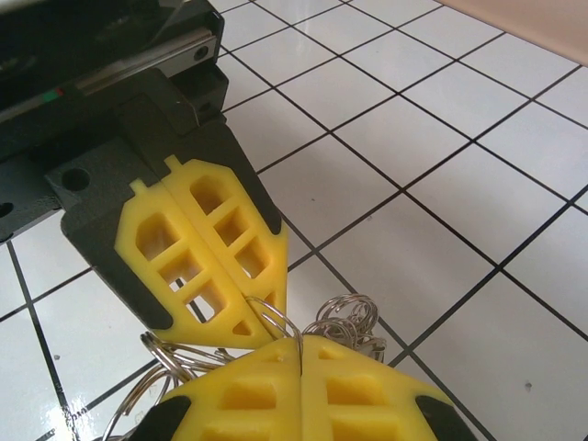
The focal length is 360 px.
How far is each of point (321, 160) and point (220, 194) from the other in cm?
24.6

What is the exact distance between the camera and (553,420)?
0.711 ft

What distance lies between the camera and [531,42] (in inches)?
17.80

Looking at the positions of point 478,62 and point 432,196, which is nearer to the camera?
point 432,196

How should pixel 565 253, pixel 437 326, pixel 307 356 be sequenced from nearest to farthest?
pixel 307 356
pixel 437 326
pixel 565 253

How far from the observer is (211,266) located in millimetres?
105

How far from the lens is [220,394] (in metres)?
0.067

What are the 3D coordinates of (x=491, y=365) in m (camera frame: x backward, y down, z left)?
(-0.236, 0.092, -0.129)

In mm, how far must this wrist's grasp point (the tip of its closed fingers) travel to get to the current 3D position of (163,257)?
46

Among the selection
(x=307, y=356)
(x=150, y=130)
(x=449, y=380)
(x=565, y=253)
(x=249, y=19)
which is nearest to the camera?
(x=307, y=356)

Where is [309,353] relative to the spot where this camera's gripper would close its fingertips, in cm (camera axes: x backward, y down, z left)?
(1.3, -0.6, -0.1)

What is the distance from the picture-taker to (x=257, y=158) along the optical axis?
354 mm

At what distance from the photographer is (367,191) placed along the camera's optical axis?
324 mm

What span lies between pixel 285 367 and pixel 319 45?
0.472 m

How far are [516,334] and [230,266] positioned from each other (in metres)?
0.229

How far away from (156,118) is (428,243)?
0.244m

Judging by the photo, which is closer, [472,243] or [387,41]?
[472,243]

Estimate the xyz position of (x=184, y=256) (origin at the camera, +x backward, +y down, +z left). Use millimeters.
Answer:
(-104, 9, 31)

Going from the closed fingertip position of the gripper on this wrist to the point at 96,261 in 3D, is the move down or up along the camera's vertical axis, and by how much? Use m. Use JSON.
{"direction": "up", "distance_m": 0.025}

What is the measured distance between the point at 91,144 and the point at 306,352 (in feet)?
0.256

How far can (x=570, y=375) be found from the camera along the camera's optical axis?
0.231m

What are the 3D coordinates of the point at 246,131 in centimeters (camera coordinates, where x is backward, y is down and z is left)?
(-37.7, -9.6, 4.9)

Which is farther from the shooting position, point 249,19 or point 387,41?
point 249,19

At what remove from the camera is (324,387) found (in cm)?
6.6

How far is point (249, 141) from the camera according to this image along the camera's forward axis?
368 millimetres

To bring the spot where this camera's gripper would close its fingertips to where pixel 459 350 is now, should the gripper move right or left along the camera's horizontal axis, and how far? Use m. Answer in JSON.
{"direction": "right", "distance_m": 0.110}

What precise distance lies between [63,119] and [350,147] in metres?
0.294
